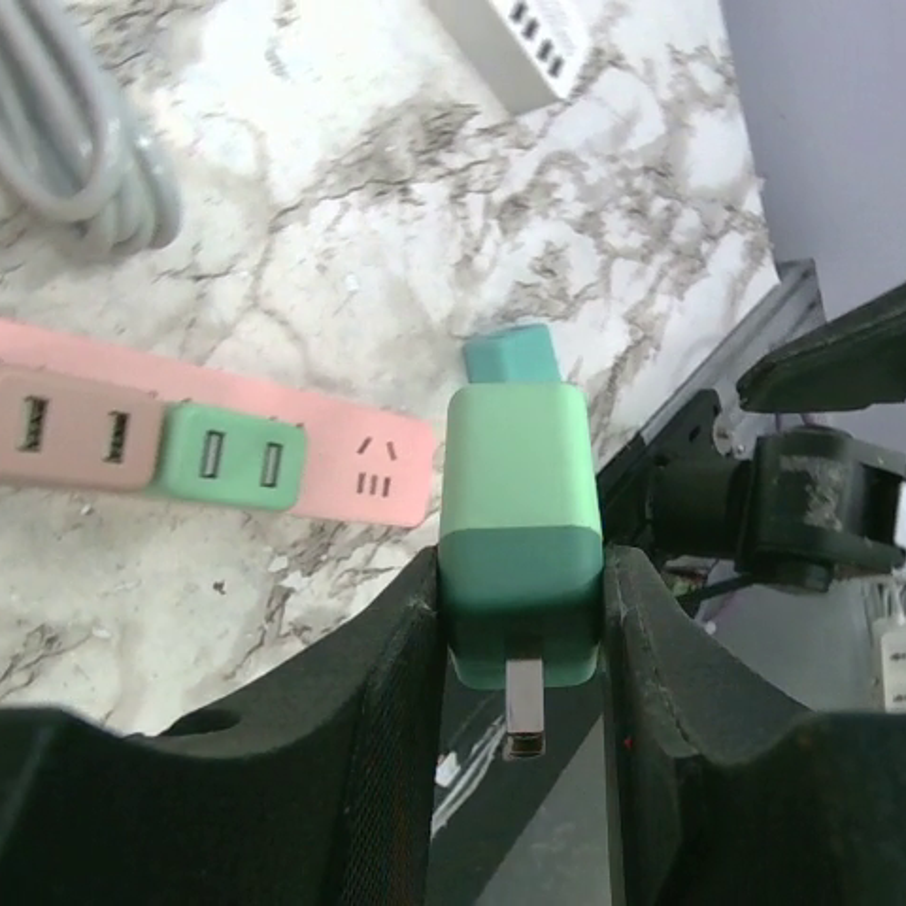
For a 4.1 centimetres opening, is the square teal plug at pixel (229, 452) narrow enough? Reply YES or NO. YES.
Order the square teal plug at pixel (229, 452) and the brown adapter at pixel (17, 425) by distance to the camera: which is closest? brown adapter
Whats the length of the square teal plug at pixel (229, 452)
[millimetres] 39
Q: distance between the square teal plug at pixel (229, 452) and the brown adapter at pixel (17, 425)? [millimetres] 50
